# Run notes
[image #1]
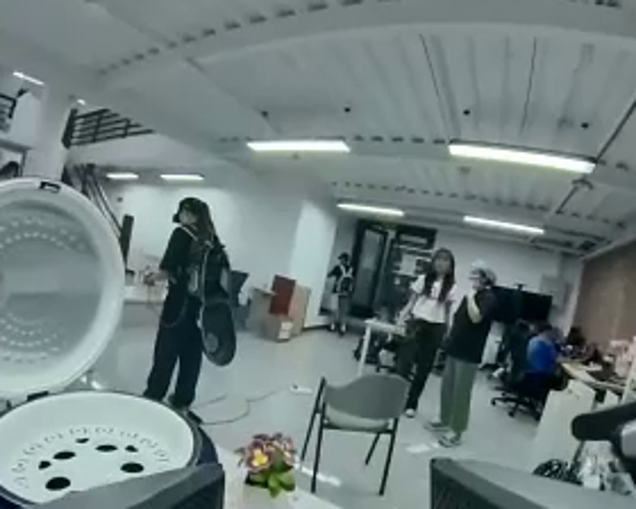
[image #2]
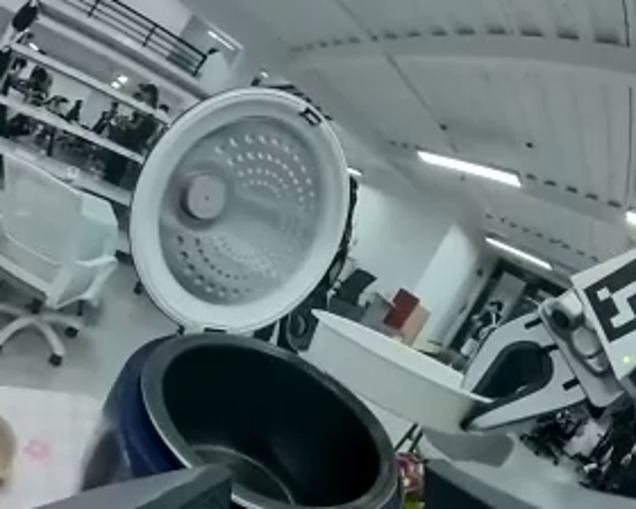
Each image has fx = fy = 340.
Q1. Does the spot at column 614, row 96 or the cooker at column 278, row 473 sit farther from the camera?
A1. the spot at column 614, row 96

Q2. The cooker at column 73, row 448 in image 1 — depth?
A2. approximately 0.32m

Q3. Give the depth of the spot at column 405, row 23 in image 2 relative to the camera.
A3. approximately 2.49m

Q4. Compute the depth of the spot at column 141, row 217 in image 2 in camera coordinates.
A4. approximately 0.28m

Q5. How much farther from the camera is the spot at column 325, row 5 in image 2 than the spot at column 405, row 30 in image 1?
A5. 0.81m

